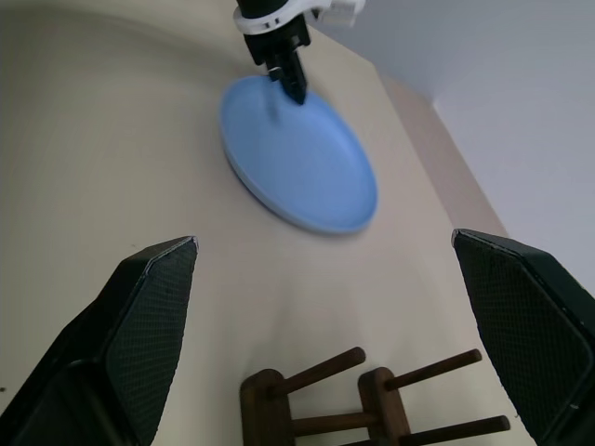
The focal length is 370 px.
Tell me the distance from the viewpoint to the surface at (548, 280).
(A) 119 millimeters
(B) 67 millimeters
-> B
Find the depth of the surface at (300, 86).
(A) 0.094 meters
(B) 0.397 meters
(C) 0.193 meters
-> B
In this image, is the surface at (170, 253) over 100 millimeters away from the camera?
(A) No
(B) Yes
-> A
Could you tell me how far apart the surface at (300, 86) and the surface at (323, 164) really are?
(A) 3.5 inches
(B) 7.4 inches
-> A
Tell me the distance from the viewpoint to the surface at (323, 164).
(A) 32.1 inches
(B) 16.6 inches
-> B
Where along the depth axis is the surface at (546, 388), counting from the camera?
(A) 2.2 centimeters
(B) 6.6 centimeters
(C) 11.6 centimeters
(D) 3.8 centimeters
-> B
